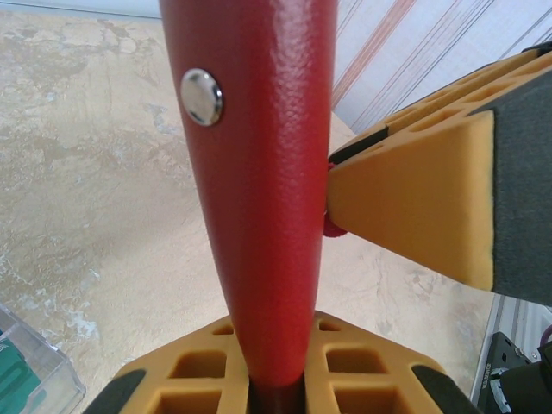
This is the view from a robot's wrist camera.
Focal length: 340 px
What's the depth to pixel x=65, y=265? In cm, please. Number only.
26.4
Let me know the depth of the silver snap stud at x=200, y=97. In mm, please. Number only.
40
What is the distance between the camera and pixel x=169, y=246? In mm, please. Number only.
319
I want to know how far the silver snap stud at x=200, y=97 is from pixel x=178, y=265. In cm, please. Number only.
29.2
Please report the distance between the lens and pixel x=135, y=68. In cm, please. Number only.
46.3
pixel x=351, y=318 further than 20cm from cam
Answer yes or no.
yes
